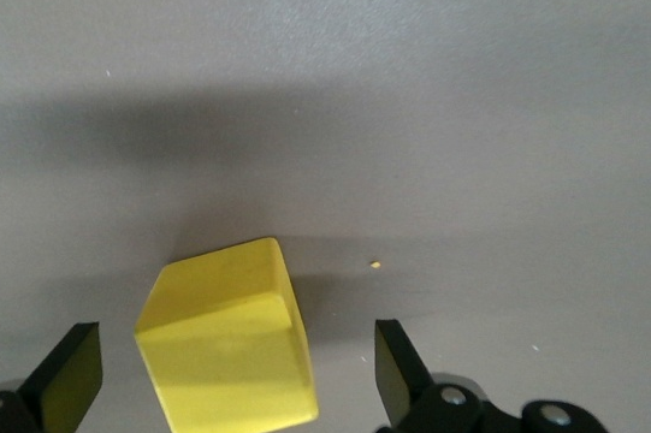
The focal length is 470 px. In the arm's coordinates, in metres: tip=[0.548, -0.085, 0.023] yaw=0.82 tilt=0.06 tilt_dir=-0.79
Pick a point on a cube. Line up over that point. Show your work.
Cube: pixel (229, 345)
Going straight down, the gripper lands at: (238, 330)
Error right in the image ≈ -0.002 m
Error up in the image ≈ 0.005 m (measured parallel to the ground, though from here the point appears below the landing spot)
Image right, in the arm's axes = (cos(yaw), sin(yaw)) = (cos(0.82), sin(0.82)) = (0.682, 0.731)
Image up, in the arm's axes = (-sin(yaw), cos(yaw)) = (-0.731, 0.682)
Move = error right · image right + error up · image up = -0.002 · (0.682, 0.731) + 0.005 · (-0.731, 0.682) = (-0.005, 0.002) m
Target = tip + move = (0.548, -0.085) + (-0.005, 0.002) = (0.543, -0.083) m
Distance to move = √((-0.005)² + 0.002²) = 0.005 m
Lined up to begin with (within 0.02 m)? 0.005 < 0.02, so yes
